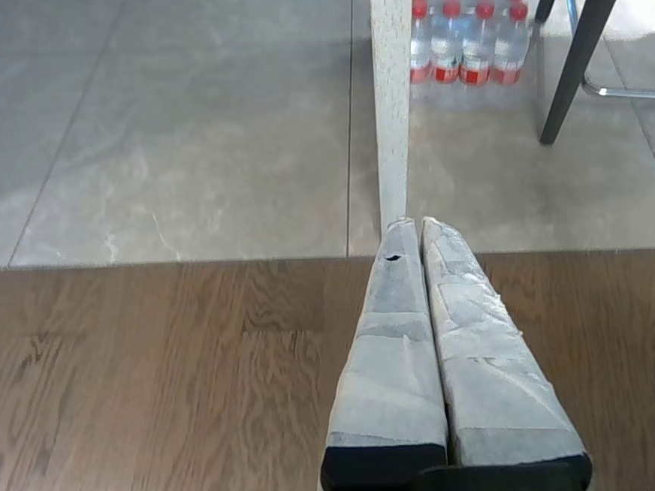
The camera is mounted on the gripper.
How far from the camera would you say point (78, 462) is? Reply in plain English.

The range from the camera to point (78, 462) is 72.1 cm.

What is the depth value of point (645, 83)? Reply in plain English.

The camera depth at point (645, 83) is 101.9 cm.

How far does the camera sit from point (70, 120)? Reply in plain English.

The z-distance from the camera to point (70, 120) is 112.1 cm.

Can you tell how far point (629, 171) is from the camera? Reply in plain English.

In camera coordinates, point (629, 171) has a depth of 89.4 cm.

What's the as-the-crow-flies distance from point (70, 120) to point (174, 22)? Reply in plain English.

Between point (70, 120) and point (174, 22), the distance is 37.8 cm.

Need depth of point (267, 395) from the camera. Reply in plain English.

The distance between the camera and point (267, 395) comes out to 74.0 cm.

